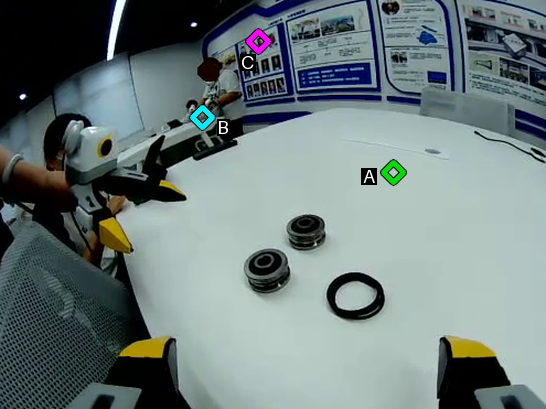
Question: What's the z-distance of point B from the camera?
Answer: about 7.6 ft

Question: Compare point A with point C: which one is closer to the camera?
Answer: point A

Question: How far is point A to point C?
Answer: about 10.9 ft

